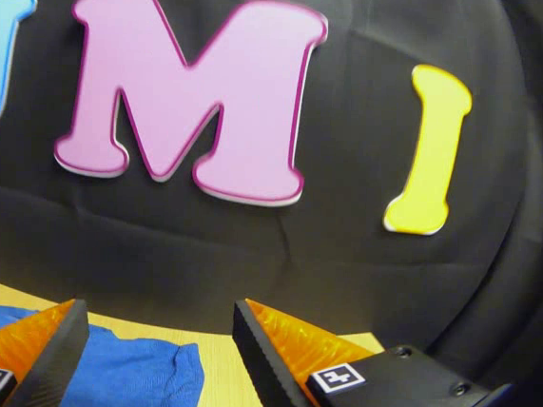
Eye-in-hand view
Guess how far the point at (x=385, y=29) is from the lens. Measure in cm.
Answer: around 39.7 centimetres
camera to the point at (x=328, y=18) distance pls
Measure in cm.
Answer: around 37.1 centimetres
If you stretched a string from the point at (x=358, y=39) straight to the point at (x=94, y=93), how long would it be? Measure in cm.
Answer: around 40.5 centimetres
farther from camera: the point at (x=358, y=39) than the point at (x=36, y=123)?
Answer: yes
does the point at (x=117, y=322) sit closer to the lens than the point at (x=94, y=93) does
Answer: no
